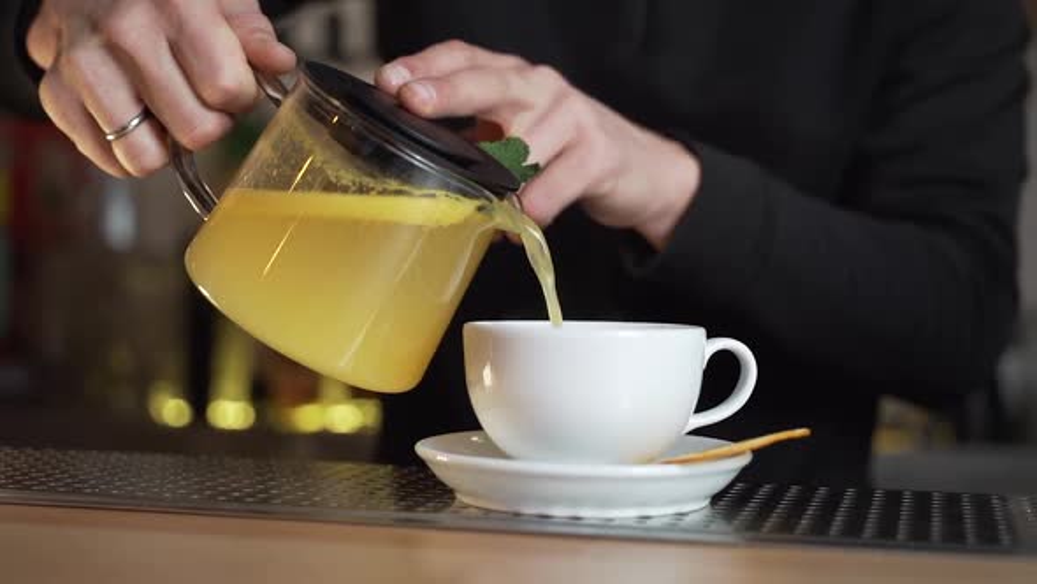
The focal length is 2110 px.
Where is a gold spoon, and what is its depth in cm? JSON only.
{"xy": [737, 447], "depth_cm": 93.0}
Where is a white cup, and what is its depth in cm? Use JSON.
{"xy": [594, 387], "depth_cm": 90.4}
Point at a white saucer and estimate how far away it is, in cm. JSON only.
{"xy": [573, 481], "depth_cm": 86.9}
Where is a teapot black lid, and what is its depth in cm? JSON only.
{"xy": [412, 129], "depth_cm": 89.2}
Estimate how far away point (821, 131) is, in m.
1.420
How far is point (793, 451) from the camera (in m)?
1.392
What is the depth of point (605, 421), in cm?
90.7
